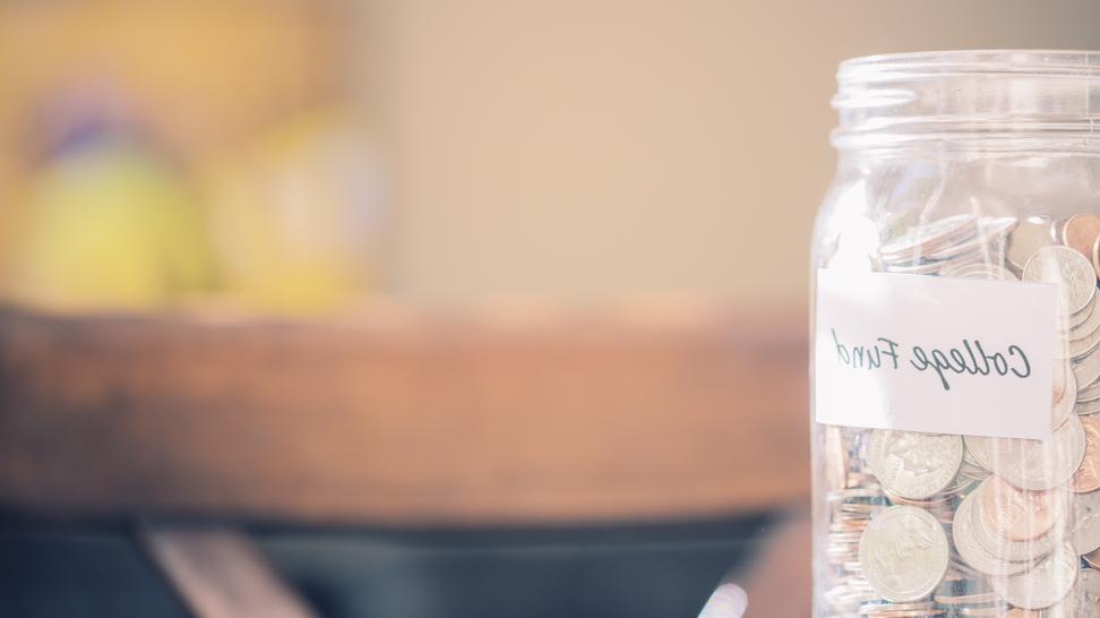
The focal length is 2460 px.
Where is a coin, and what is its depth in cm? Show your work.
Location: (904, 552)
Endpoints: (897, 600), (911, 507)
Size in the image = √((911 - 897)² + (600 - 507)²) = 94 px
True size ≈ 2.3 cm
Distance from the camera = focal length × true size / size in the image = 2460 × 2.3 / 94 = 60.2 cm
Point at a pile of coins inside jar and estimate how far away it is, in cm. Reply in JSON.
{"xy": [1012, 509], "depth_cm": 60.6}
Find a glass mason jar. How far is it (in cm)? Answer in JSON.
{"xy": [1005, 398], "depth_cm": 60.9}
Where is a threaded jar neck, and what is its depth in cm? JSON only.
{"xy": [1004, 99], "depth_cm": 63.7}
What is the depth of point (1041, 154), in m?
0.637
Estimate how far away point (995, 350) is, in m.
0.610
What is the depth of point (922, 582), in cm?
61.0
